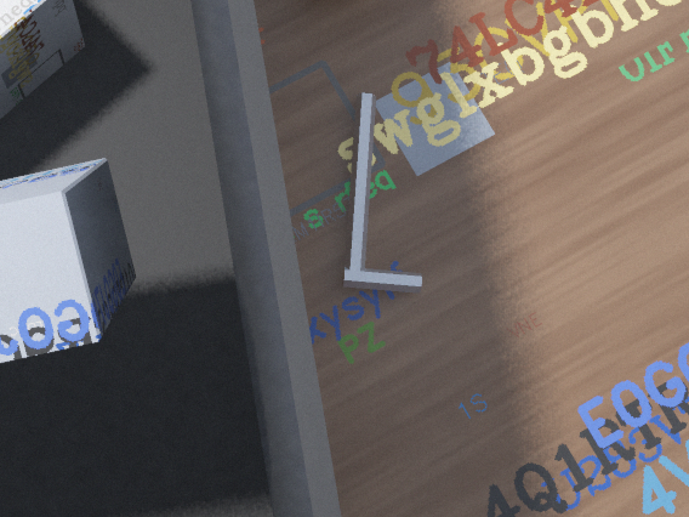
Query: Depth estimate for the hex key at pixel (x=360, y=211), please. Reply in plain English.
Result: In this image, the depth of the hex key at pixel (x=360, y=211) is roughly 541 mm.
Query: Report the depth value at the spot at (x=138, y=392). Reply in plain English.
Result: The range from the camera to the spot at (x=138, y=392) is 522 mm.
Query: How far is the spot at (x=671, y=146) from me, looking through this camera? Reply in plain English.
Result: The spot at (x=671, y=146) lies at roughly 566 mm from the camera.
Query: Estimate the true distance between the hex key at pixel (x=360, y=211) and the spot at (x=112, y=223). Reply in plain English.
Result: A string stretched from the hex key at pixel (x=360, y=211) to the spot at (x=112, y=223) would measure 144 mm.
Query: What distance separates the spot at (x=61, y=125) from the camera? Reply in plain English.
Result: The spot at (x=61, y=125) is at a depth of 542 mm.
